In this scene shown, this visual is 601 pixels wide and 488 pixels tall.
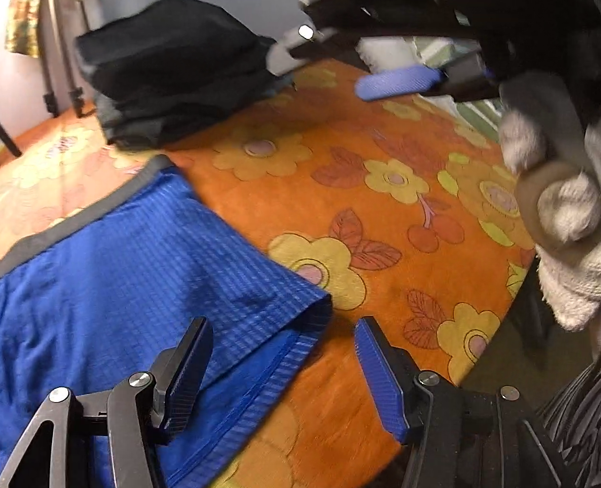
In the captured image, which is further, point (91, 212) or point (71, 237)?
point (91, 212)

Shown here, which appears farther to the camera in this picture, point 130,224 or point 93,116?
point 93,116

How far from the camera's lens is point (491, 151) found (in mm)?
367

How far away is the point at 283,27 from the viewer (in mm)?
551

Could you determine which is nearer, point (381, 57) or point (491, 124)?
point (491, 124)

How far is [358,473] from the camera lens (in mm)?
114

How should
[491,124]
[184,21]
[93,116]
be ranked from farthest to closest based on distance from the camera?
[491,124], [93,116], [184,21]

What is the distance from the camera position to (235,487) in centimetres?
10.4

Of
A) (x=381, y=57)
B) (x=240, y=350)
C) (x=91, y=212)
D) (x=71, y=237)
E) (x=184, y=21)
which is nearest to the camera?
(x=240, y=350)

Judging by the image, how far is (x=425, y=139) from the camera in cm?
34.5

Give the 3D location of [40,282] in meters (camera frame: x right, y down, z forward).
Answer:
(-0.192, 0.028, 0.151)

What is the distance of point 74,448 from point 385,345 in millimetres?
100

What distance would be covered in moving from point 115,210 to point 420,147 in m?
0.34

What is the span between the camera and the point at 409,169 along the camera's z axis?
29.0 centimetres

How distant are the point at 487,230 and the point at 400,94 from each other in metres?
0.17

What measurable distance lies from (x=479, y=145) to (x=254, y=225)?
0.37m

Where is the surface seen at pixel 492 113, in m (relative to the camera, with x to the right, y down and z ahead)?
(0.359, -0.240, 0.415)

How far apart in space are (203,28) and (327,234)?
0.897 feet

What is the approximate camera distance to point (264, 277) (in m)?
0.16

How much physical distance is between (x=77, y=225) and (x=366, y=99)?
24.7 centimetres

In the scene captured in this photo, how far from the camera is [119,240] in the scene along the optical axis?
0.19 m

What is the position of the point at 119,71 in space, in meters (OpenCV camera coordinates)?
(-0.163, -0.159, 0.194)

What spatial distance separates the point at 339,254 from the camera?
206mm
